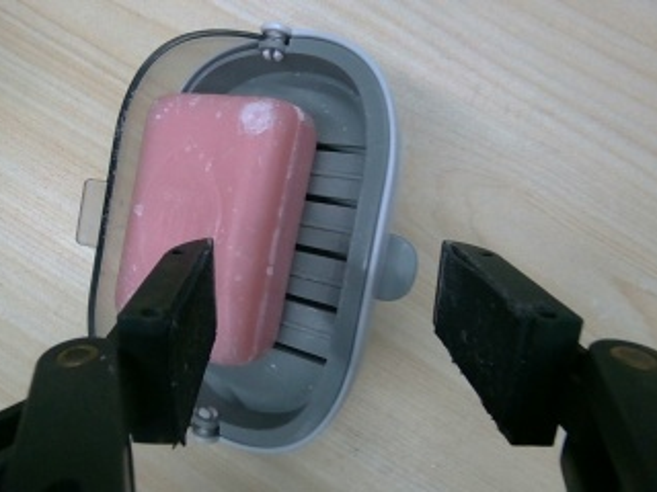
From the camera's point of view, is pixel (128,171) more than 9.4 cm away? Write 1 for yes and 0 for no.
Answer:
1
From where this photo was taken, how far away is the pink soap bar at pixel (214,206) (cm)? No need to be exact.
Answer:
14 cm
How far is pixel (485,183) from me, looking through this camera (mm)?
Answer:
189 mm
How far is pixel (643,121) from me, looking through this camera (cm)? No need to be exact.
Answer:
19 cm
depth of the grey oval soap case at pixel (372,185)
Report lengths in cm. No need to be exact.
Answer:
14 cm
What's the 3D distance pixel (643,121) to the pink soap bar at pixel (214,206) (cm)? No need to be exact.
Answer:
17 cm
